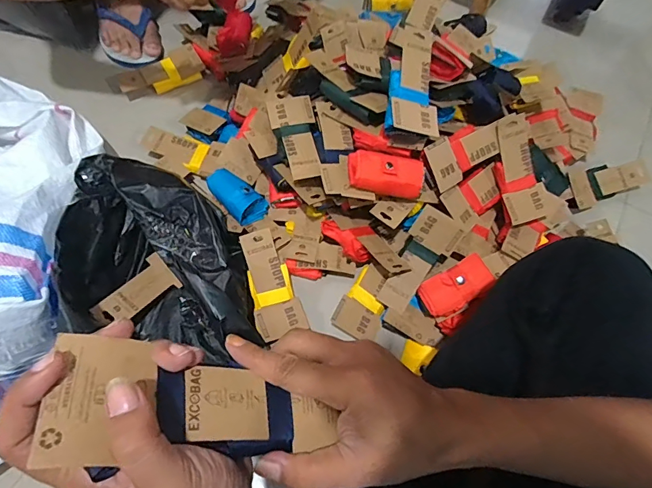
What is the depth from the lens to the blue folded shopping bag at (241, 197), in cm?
68.3
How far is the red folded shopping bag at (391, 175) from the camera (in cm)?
59.9
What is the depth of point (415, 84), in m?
0.58
